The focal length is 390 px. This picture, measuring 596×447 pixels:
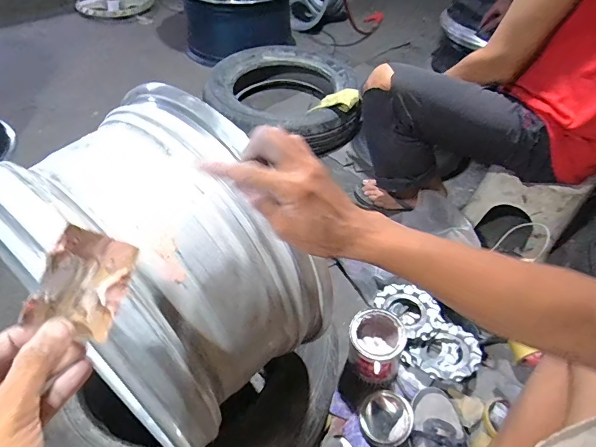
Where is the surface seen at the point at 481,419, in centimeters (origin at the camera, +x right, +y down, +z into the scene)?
(34.6, 36.9, 72.2)

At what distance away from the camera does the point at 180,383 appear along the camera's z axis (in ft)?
1.204

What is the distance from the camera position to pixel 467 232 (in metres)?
0.846

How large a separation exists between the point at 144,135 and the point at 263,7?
3.973ft

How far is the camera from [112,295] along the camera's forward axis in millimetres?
272

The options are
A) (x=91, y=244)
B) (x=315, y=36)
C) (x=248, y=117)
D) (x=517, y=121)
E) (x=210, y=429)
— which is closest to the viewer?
(x=91, y=244)

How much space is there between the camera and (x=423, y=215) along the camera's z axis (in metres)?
0.932

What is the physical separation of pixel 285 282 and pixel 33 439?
28.6 centimetres

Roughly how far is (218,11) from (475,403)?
1512 mm

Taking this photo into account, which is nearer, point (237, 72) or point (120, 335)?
point (120, 335)

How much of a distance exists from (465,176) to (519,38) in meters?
0.482

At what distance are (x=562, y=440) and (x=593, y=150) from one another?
1.788 ft

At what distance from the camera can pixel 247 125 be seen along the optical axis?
46.24 inches

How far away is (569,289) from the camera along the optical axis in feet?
1.081

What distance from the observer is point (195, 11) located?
149.2cm

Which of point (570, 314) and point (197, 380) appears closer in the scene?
point (570, 314)

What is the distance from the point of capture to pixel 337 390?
2.500 feet

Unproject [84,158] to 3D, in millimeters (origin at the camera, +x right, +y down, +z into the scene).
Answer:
(-236, -72, 437)

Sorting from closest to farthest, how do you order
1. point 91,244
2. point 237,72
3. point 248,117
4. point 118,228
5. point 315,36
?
1. point 91,244
2. point 118,228
3. point 248,117
4. point 237,72
5. point 315,36

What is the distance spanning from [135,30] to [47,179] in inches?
66.98

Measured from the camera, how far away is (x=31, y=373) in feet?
0.710

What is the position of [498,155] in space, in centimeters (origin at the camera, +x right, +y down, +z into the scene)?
(41.8, -14.3, 79.8)
